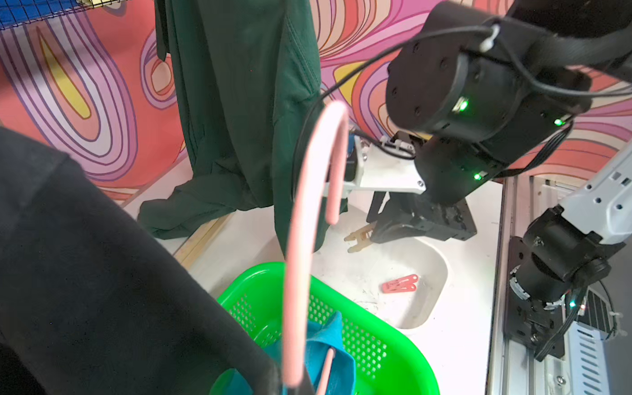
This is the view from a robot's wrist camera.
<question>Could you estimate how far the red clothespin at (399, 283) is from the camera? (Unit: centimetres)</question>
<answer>The red clothespin at (399, 283) sits about 50.5 centimetres away.</answer>
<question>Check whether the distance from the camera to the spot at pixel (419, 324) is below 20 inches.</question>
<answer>yes</answer>
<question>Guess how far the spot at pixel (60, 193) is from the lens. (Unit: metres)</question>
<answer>The depth is 0.079 metres.</answer>
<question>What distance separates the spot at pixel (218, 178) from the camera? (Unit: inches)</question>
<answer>That's 22.0 inches.</answer>
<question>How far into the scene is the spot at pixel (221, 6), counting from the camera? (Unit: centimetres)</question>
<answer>That's 35.8 centimetres.</answer>
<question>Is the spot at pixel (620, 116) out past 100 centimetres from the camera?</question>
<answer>no</answer>
